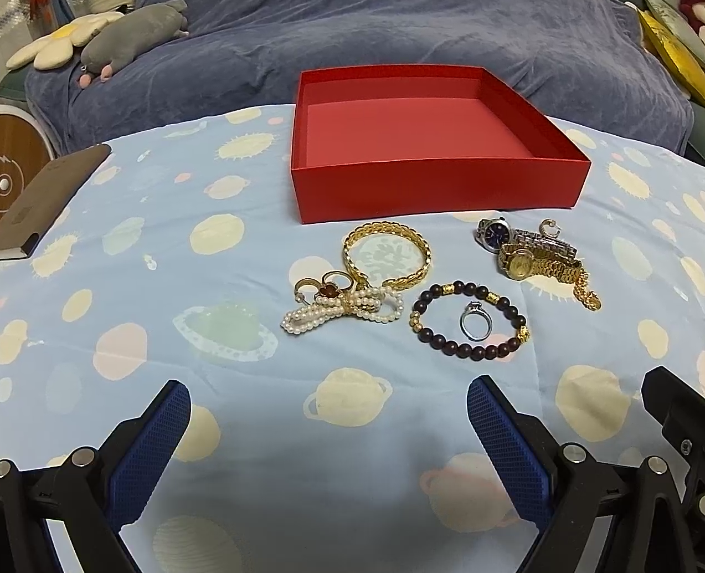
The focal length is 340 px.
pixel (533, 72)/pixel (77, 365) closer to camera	pixel (77, 365)
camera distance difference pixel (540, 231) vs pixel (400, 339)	5.3 cm
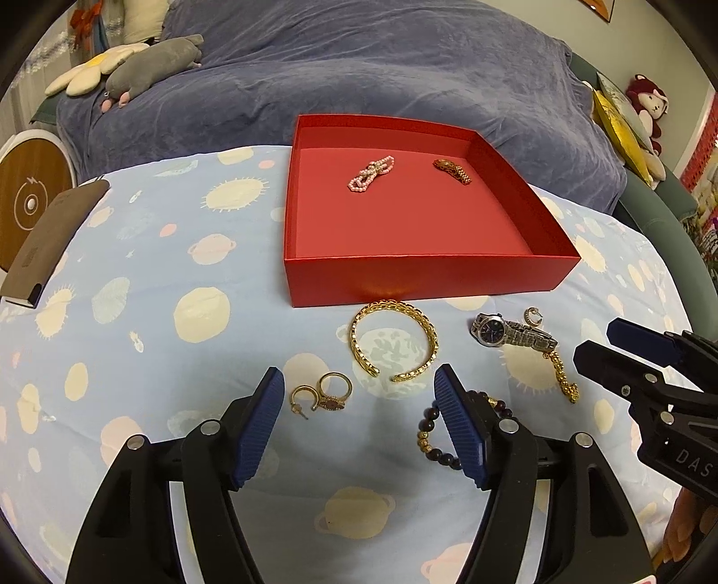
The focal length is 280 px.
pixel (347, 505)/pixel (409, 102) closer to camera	pixel (347, 505)
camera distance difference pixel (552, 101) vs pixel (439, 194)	45.5 cm
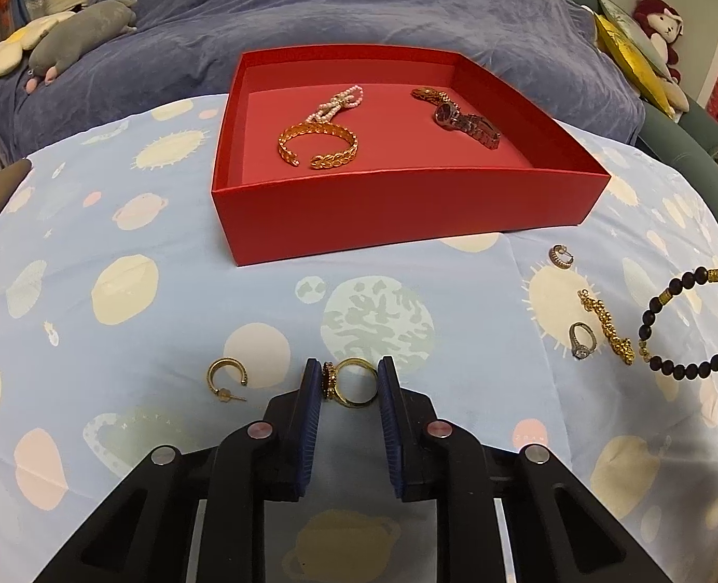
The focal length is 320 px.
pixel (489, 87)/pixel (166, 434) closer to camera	pixel (166, 434)
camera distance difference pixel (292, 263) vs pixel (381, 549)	6.8 cm
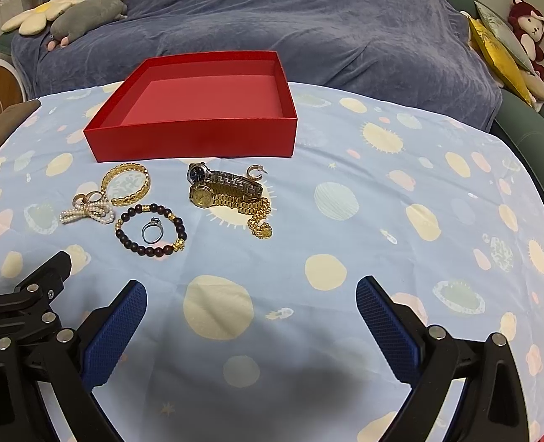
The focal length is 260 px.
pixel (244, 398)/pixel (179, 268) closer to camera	pixel (244, 398)
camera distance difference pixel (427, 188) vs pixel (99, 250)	8.3 cm
